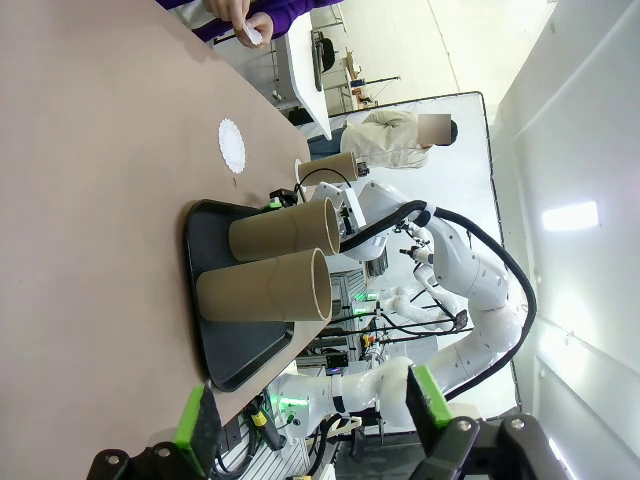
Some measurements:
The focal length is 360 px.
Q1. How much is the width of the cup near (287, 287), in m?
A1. 0.072

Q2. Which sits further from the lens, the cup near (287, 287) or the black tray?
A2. black tray

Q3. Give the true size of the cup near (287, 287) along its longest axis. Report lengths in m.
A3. 0.167

